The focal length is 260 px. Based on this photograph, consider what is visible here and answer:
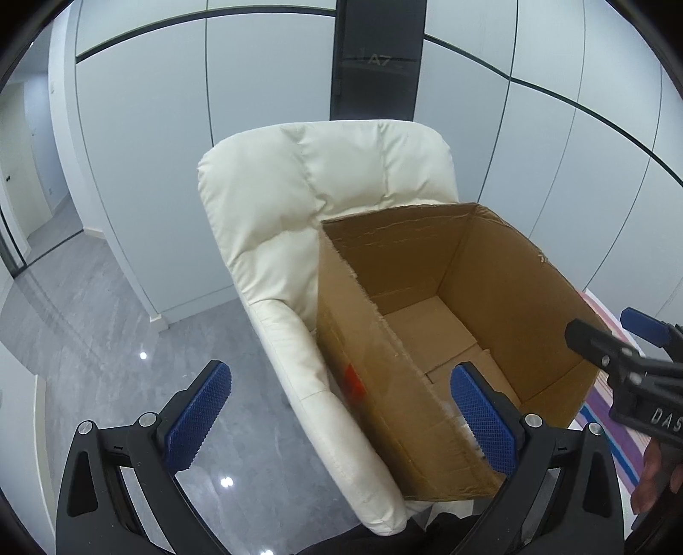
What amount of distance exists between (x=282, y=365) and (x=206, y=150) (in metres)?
0.65

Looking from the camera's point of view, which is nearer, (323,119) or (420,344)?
(420,344)

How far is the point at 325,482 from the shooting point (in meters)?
0.57

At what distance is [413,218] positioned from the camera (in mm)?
332

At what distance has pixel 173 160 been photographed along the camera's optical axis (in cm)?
55.3

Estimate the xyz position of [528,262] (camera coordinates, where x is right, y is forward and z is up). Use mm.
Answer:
(269, 301, 37)

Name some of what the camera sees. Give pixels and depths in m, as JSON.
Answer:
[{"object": "cream armchair", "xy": [307, 184], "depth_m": 0.395}]

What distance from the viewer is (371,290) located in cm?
40.7

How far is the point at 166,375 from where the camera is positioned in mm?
738

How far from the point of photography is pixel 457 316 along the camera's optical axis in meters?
0.47

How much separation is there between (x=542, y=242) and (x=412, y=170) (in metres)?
1.24

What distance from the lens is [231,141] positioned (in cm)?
30.8

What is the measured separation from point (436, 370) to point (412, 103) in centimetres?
94.5

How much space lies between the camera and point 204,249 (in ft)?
2.60

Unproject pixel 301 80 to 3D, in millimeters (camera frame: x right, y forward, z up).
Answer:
(-110, 579, 605)

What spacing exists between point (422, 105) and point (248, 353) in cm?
114.6

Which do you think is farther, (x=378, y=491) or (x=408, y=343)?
(x=408, y=343)

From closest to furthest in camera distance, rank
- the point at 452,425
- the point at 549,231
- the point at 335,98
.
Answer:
the point at 452,425, the point at 335,98, the point at 549,231
